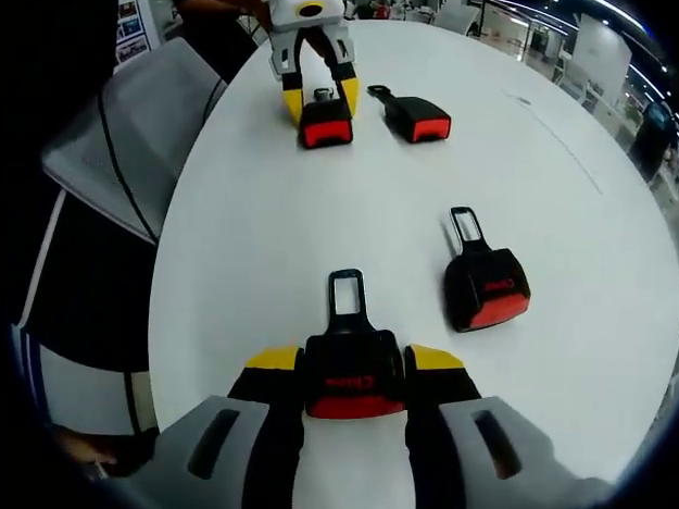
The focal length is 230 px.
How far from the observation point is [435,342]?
12.5 cm

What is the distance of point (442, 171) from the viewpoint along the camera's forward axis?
0.19 meters

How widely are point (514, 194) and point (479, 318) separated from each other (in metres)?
0.15

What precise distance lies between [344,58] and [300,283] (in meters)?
0.25

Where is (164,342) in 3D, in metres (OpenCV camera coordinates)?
(-0.142, 0.072, 0.136)

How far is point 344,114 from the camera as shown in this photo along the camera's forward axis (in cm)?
19.4

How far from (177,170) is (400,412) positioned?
0.48 m

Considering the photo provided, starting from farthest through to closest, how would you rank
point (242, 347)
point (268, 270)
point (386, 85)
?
point (386, 85)
point (268, 270)
point (242, 347)

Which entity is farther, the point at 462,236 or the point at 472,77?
the point at 472,77

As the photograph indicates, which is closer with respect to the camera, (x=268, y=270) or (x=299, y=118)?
(x=268, y=270)

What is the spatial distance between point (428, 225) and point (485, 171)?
0.340 feet

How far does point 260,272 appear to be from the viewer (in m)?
0.16

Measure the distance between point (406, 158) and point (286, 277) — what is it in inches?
6.08

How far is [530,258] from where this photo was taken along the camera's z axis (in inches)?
5.55

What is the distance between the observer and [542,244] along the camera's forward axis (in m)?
0.14

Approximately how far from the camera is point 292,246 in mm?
165

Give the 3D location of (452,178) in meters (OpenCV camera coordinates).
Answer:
(0.103, -0.069, 0.184)

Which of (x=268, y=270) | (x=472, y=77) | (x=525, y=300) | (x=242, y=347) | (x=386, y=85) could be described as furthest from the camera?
(x=472, y=77)

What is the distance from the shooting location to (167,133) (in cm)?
29.9

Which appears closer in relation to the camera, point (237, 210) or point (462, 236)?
point (462, 236)

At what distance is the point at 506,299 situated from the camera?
10.5 centimetres

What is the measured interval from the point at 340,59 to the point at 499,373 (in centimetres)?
32.7

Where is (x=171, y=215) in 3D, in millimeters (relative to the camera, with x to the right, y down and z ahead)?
(-184, -40, 199)
